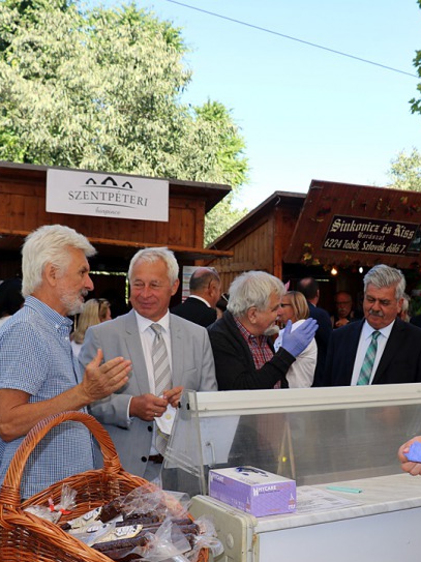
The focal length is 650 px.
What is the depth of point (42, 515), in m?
1.685
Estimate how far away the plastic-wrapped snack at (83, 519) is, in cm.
166.4
